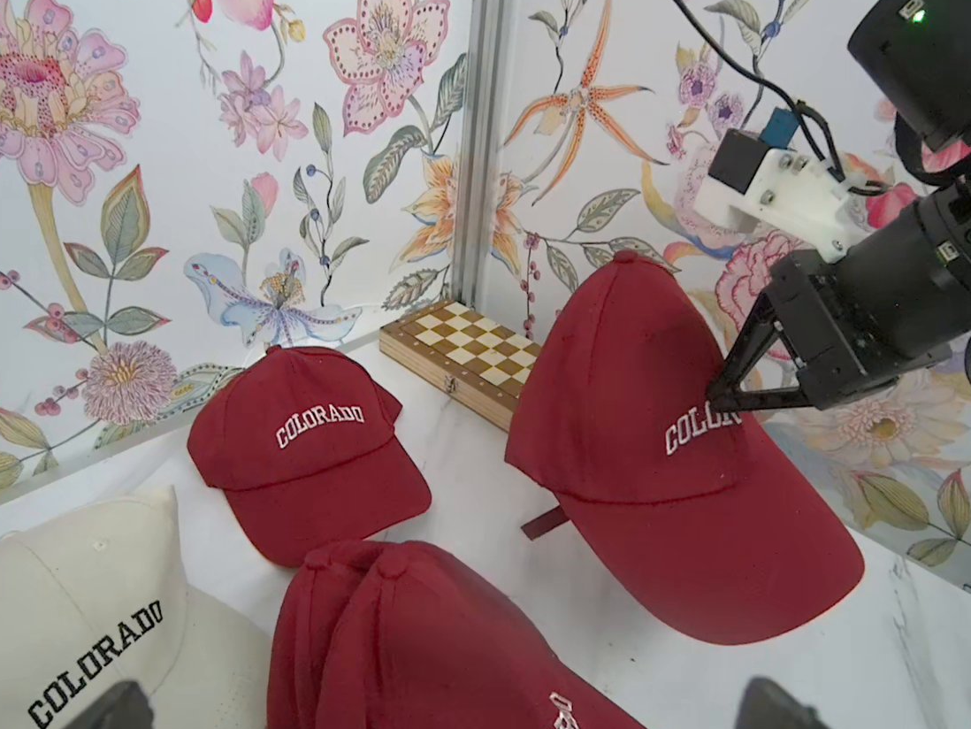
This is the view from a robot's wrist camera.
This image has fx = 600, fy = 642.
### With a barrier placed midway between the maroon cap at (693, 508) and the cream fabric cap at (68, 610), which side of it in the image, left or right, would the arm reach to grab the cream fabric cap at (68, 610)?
left

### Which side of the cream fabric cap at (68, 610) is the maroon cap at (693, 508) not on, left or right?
left

